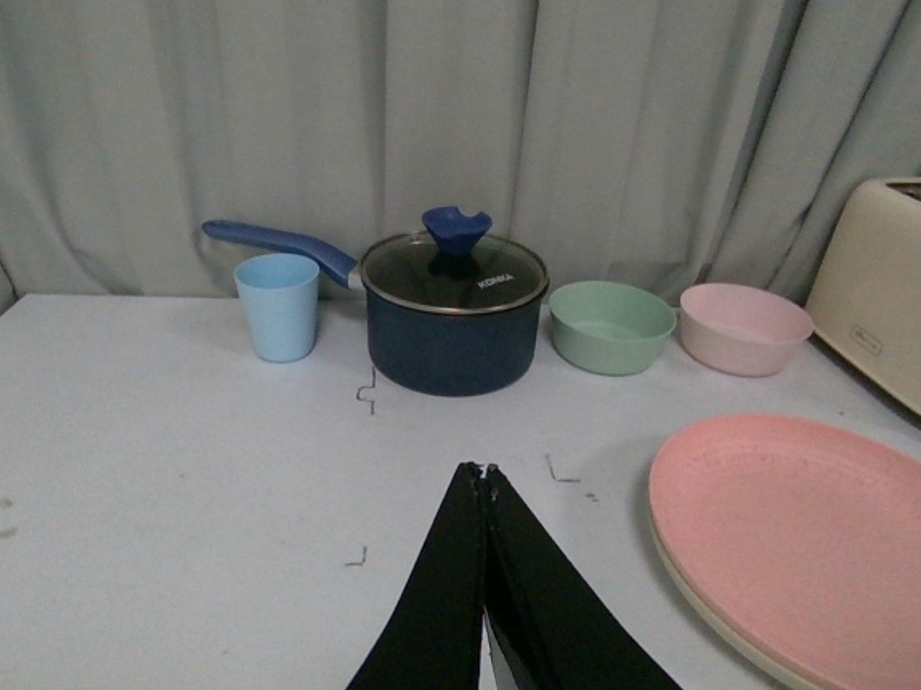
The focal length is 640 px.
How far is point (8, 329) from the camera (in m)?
0.662
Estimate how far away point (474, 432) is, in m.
0.524
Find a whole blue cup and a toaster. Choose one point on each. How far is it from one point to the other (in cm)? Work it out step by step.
Whole blue cup: at (291, 308), depth ≈ 57.7 cm
Toaster: at (865, 292), depth ≈ 58.7 cm
Difference in the image plane ≈ 52.9 cm
Depth difference = 58.7 - 57.7 = 1.0 cm
Total distance = sqrt(difference in the image plane^2 + depth difference^2) = sqrt(52.9^2 + 1.0^2) = 52.9 cm
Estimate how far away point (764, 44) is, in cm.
53.8
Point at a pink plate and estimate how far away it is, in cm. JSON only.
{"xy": [787, 517], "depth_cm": 43.1}
